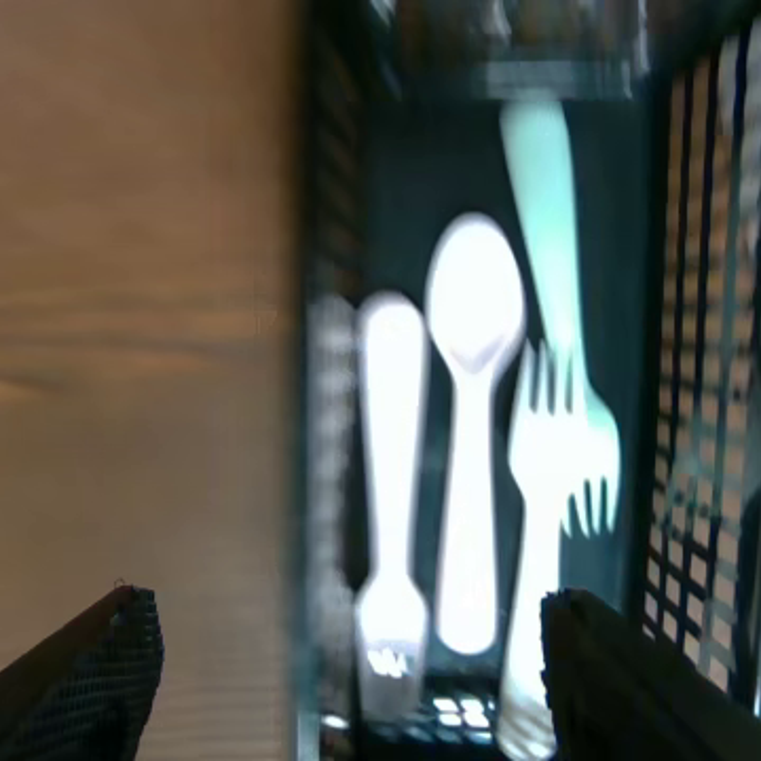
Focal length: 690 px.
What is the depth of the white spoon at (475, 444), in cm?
26.8
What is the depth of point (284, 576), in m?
0.277
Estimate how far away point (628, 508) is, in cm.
26.0
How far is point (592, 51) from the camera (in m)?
0.236
